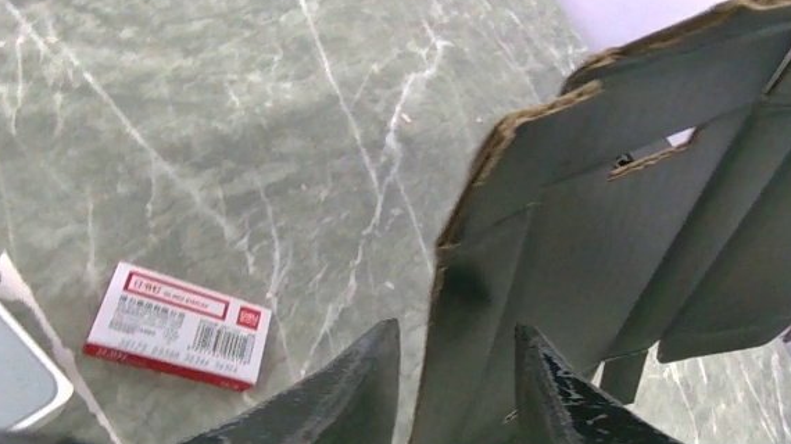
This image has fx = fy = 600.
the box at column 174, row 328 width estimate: 40 millimeters.
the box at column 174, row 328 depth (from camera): 255 millimeters.
